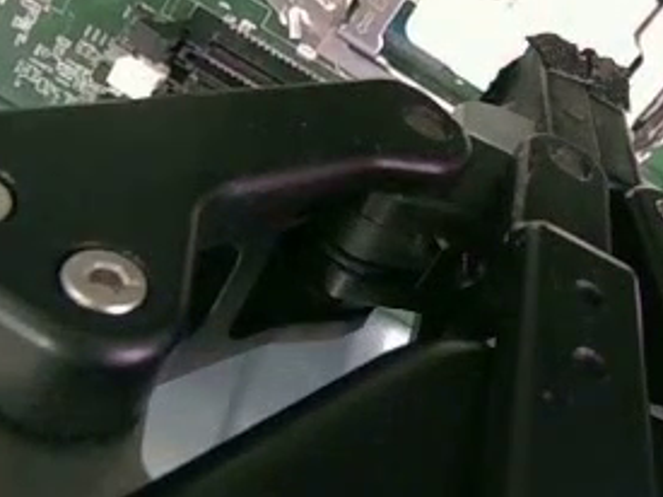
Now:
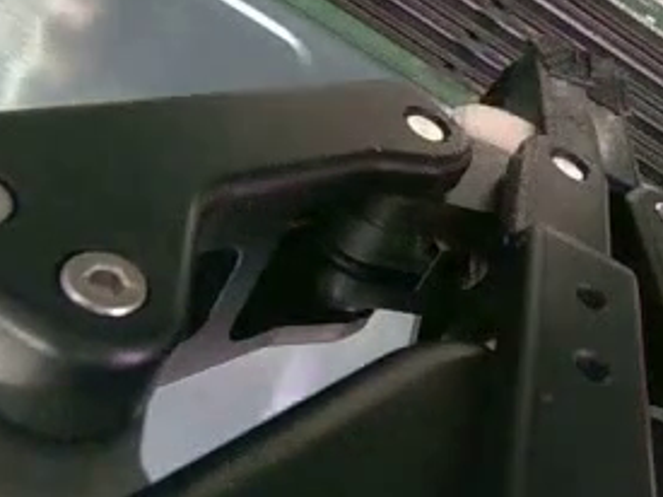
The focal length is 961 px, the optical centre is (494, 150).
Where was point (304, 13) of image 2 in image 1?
hidden
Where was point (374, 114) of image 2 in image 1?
on the gripper
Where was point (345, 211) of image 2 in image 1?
on the gripper
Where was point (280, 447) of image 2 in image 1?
on the gripper
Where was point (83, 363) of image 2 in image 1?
on the gripper
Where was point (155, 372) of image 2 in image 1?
on the gripper
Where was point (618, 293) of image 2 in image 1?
on the gripper
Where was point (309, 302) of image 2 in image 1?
on the gripper
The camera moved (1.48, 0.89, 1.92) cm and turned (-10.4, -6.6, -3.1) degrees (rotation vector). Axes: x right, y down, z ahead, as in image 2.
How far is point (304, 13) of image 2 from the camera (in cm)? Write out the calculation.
Same point in image 1: hidden, so can't triangulate
Estimated depth ~ 21.8 cm
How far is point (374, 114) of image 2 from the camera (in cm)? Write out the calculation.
Same point in image 1: it moves with the camera, so can't triangulate
Estimated depth ~ 10.7 cm
